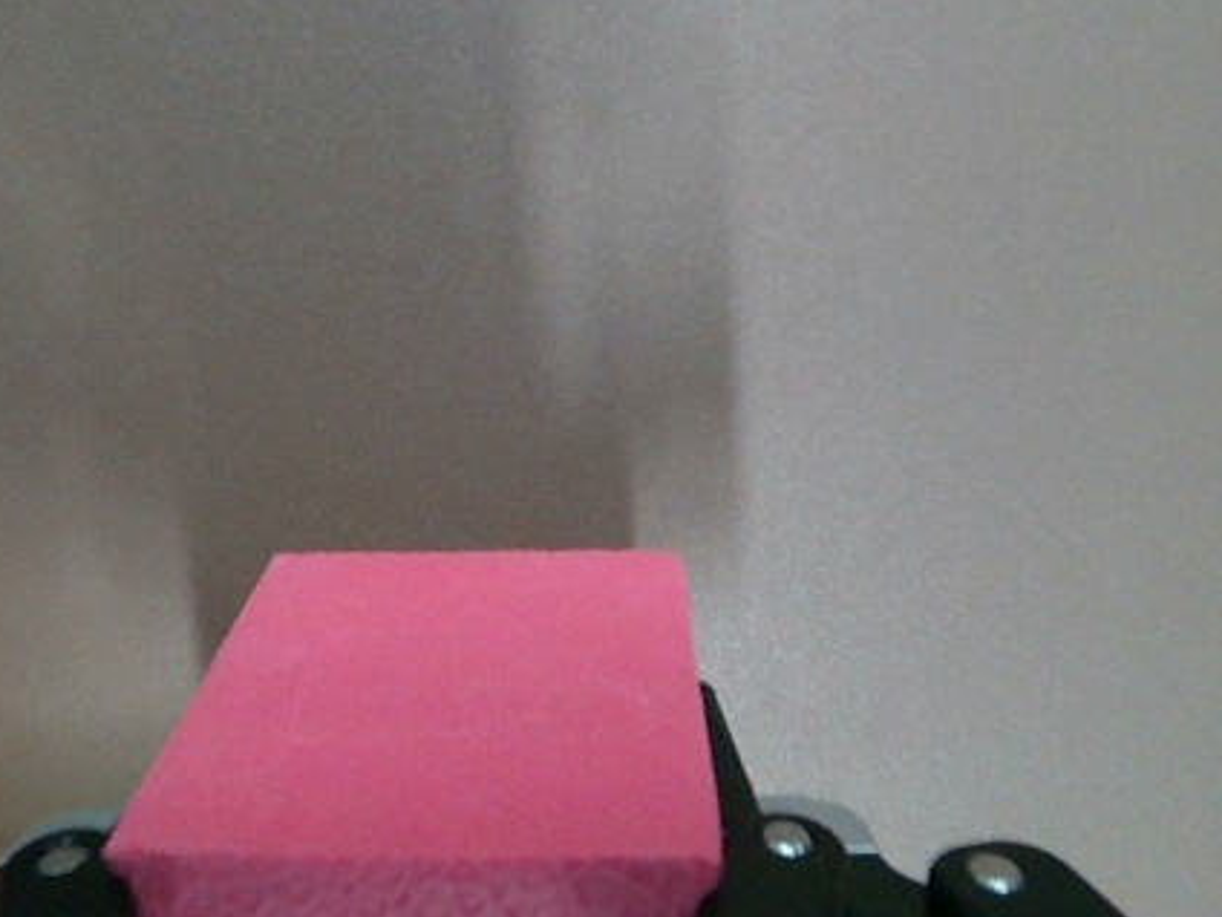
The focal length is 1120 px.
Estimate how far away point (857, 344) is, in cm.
18.5
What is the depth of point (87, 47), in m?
0.177
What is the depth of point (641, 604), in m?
0.155
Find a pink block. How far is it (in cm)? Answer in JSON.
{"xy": [427, 791], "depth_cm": 11.7}
